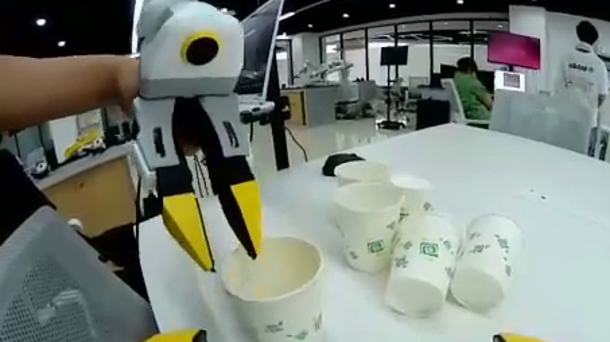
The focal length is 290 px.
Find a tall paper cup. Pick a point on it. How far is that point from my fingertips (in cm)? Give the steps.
Where the fingertips would meet: pixel (370, 314), depth ≈ 12.8 cm
Tall paper cup: pixel (356, 170), depth ≈ 36.9 cm
Forward = object depth − fingertip depth = 36.9 − 12.8 = 24.1 cm
Right of the fingertips ≈ 0.1 cm
Down from the fingertips ≈ -9.1 cm
Total distance = √(forward² + right² + down²) = √(24.1² + 0.1² + (-9.1)²) = 25.8 cm
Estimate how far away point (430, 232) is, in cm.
26.0
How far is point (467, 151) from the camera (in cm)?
75.0
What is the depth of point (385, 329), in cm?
23.5
